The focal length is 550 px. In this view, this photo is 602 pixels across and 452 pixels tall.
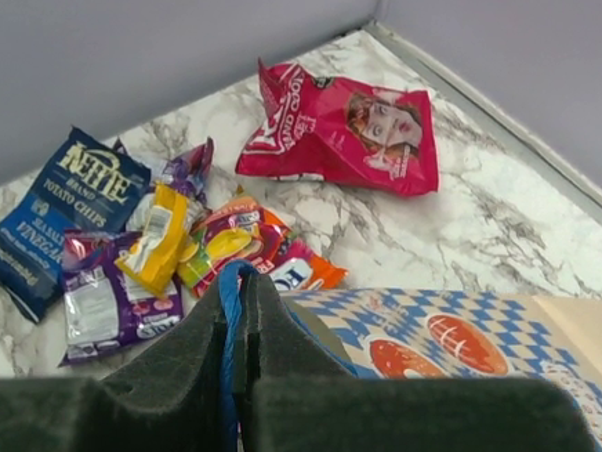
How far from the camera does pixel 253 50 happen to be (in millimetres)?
791

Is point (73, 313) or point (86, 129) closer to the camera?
point (73, 313)

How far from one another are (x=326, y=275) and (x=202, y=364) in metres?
0.488

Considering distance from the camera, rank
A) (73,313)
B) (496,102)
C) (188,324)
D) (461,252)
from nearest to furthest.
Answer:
1. (188,324)
2. (73,313)
3. (461,252)
4. (496,102)

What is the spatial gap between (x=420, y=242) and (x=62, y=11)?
1.598 ft

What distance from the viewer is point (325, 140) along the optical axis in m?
0.615

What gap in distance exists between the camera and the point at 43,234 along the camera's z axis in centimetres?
60.8

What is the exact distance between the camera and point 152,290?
1.749ft

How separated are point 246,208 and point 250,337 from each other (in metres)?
0.509

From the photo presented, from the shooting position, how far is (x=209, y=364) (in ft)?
0.278

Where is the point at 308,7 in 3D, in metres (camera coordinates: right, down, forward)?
(0.010, -0.319, 0.789)

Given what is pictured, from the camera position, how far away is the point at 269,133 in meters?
0.606

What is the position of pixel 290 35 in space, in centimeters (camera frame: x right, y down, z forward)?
(-1.6, -28.5, 80.8)

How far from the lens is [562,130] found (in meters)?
0.651

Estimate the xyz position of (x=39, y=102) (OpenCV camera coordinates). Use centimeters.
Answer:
(-33.6, -15.8, 67.1)

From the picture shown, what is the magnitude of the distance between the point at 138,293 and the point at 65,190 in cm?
17.9

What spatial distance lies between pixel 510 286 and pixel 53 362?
1.545 feet

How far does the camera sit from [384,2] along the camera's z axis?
2.735 feet

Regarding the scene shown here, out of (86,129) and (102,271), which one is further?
(86,129)

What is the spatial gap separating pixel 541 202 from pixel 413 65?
28.0cm

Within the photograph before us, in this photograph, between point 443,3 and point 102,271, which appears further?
point 443,3

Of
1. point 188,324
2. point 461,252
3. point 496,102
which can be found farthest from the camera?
point 496,102

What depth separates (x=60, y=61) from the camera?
64.7 cm
